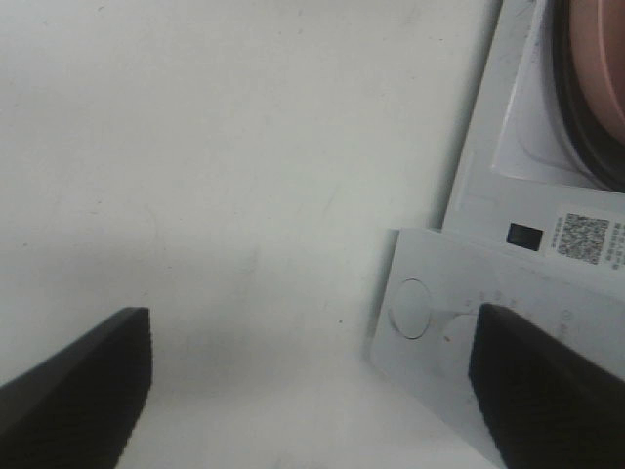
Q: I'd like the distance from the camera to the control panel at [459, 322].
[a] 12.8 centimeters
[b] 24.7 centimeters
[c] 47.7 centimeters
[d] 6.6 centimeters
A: b
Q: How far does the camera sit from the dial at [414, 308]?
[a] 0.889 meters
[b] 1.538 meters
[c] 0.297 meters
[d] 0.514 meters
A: c
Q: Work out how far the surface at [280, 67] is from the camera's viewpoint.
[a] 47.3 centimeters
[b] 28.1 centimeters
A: b
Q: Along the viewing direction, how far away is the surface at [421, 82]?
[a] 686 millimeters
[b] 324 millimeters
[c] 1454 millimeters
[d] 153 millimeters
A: b
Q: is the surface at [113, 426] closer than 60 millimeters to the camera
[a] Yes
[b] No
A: b
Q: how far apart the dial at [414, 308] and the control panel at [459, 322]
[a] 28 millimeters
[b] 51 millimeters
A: b
